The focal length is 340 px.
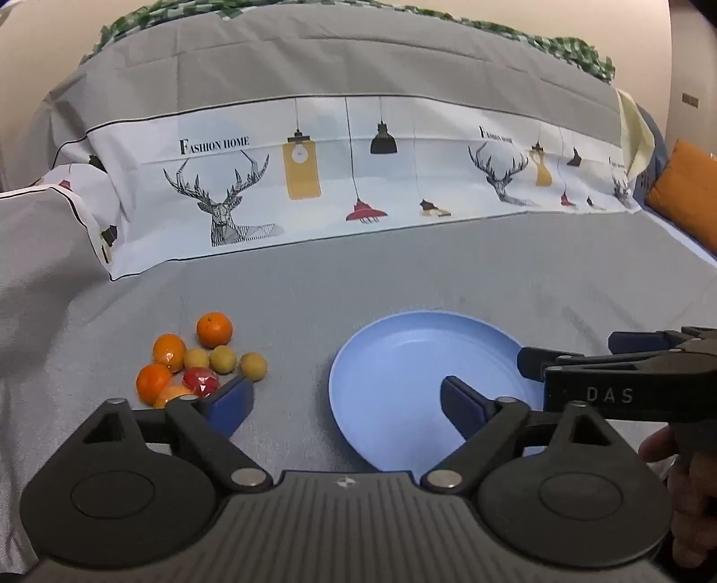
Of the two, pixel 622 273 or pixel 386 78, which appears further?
pixel 386 78

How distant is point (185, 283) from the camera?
0.41 meters

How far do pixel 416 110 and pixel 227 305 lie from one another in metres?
0.53

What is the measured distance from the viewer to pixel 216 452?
6.8cm

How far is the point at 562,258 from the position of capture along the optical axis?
500 millimetres

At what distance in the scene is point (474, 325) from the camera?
0.32m

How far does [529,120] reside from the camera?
66.8 centimetres

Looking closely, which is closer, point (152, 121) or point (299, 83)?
point (152, 121)

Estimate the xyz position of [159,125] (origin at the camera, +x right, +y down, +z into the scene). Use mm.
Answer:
(-334, -306, 458)

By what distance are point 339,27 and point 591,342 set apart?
26.99 inches

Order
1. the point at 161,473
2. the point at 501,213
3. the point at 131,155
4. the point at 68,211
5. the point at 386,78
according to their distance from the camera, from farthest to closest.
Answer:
1. the point at 501,213
2. the point at 386,78
3. the point at 131,155
4. the point at 68,211
5. the point at 161,473

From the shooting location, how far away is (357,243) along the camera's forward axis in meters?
0.52

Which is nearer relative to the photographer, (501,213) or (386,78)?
(386,78)

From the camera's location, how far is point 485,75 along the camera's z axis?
0.60 metres

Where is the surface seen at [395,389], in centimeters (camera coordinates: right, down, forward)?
(4.1, 7.9, 28.8)

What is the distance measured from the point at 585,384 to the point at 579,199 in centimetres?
93.5

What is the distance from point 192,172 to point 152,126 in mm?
122

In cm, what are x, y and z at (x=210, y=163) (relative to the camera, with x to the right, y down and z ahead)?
(-24.6, -24.3, 52.1)

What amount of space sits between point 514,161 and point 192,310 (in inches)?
29.70

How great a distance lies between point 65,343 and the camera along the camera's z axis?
280 millimetres

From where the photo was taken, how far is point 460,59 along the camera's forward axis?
0.57 m

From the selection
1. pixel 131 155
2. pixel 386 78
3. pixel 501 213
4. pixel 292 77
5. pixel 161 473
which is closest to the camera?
pixel 161 473

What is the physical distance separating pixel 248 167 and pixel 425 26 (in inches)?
19.70
